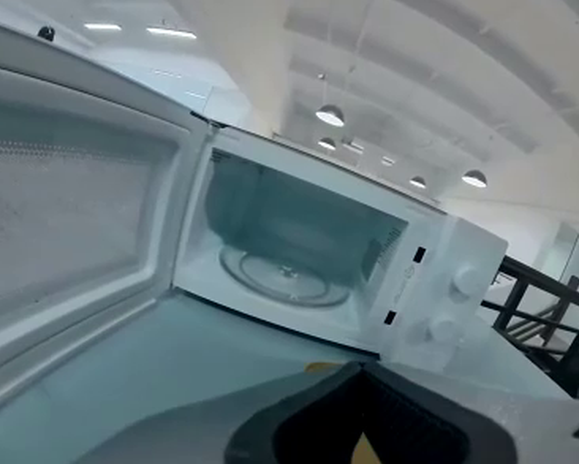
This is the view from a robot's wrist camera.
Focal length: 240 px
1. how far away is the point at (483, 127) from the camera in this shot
3.62 m.
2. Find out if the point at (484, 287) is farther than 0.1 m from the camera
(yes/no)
Yes.
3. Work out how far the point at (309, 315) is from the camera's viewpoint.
0.34 m.
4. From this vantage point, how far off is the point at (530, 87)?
2.16 m.
